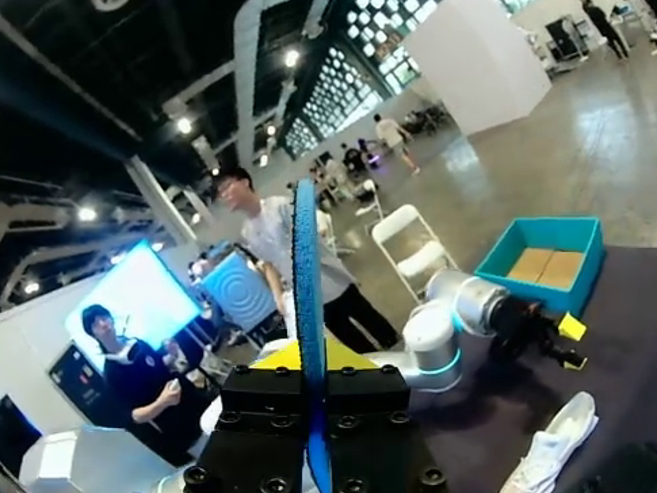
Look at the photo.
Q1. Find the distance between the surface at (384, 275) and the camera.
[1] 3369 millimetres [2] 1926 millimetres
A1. [1]

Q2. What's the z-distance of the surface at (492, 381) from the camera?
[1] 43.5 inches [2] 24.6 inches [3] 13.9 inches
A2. [2]

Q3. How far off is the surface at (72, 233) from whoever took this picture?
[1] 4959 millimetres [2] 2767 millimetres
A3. [1]

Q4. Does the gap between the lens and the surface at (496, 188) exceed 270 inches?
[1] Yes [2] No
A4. [2]

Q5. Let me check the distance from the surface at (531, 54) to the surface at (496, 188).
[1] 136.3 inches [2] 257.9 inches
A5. [1]

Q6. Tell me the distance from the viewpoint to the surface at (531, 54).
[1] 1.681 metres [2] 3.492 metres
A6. [2]

